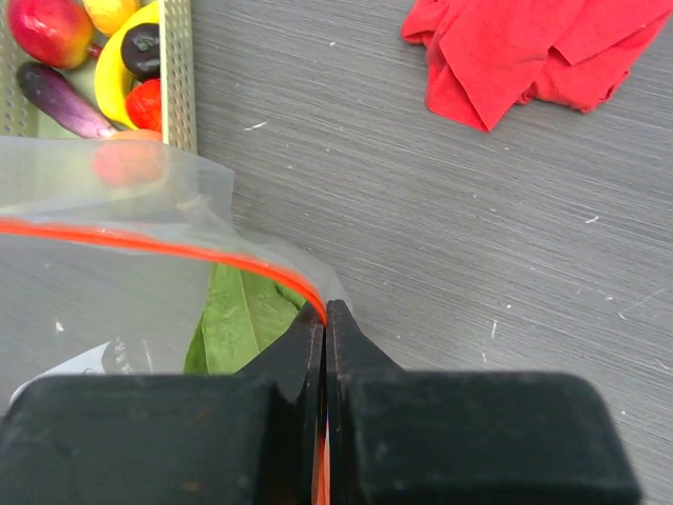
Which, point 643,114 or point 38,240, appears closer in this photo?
point 643,114

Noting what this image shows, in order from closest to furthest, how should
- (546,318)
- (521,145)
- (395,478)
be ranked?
(395,478)
(546,318)
(521,145)

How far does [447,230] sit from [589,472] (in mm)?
377

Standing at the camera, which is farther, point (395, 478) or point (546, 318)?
point (546, 318)

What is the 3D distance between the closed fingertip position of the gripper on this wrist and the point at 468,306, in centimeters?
26.3

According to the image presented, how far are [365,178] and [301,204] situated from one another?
0.227 ft

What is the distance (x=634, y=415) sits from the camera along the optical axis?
0.344 metres

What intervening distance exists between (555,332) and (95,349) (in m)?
0.442

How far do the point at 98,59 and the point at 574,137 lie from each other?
521mm

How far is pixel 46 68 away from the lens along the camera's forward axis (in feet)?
1.463

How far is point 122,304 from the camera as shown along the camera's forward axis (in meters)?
0.420

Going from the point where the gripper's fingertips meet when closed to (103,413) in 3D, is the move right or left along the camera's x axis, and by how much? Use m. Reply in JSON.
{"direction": "left", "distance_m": 0.016}

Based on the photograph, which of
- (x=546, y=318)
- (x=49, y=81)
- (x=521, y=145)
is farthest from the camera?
(x=49, y=81)

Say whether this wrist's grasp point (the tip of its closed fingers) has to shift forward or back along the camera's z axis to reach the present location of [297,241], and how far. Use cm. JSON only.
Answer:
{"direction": "forward", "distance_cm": 26.0}

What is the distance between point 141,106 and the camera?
39.7 centimetres

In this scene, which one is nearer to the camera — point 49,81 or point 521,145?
point 521,145

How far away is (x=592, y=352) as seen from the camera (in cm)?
35.7

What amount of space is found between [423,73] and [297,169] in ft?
0.541

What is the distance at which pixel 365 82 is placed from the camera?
43.2 cm

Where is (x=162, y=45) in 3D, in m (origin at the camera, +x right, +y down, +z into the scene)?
(-0.153, -0.192, 0.372)

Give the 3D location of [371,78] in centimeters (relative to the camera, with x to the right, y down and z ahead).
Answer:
(4.3, -18.8, 43.2)

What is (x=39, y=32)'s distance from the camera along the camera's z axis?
42.0cm

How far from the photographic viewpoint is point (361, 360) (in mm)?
89

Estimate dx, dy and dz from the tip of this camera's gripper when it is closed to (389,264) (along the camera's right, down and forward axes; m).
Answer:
(0.058, -0.011, 0.244)

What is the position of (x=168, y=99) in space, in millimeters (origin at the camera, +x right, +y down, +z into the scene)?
(-146, -142, 370)

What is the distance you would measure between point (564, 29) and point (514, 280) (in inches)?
8.39

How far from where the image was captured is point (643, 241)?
0.368 metres
